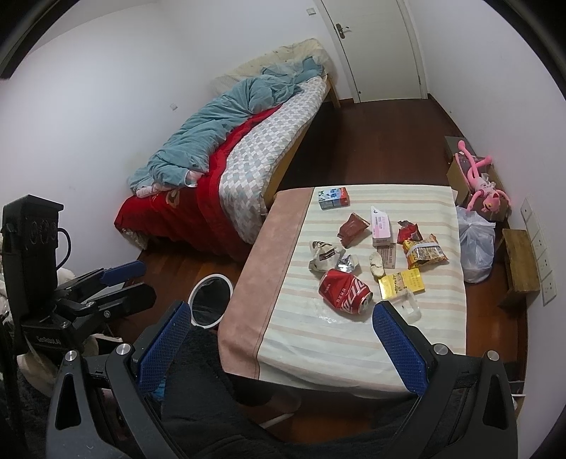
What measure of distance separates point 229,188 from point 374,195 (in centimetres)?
58.8

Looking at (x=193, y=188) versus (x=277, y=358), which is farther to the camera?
(x=193, y=188)

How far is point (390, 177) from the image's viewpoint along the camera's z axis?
4.192ft

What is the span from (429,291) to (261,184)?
2.346 feet

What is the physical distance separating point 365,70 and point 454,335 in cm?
265.3

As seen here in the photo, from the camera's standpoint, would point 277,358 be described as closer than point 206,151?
Yes

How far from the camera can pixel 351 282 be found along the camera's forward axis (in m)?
0.440

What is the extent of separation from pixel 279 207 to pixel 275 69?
2133 millimetres

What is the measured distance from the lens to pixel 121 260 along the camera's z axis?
162.6 cm

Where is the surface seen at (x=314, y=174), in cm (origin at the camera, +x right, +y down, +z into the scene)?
(25.1, -49.2, 157.3)

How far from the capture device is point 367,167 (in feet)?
4.636

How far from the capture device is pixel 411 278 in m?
0.425

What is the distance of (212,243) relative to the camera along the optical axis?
122.2cm

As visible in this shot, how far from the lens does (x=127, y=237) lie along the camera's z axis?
167.9 centimetres

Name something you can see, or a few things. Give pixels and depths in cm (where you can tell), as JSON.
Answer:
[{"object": "striped table", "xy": [443, 321], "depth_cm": 34.5}, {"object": "blue carton", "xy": [333, 198], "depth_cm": 64.8}, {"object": "black liner", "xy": [211, 300], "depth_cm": 99.5}, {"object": "white plastic bag", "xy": [475, 247]}, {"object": "crushed red can", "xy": [346, 294], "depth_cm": 44.0}]

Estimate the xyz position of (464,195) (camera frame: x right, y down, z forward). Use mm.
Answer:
(909, -219, 780)

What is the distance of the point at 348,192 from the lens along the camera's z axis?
67.9 centimetres

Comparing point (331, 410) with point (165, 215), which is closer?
point (331, 410)
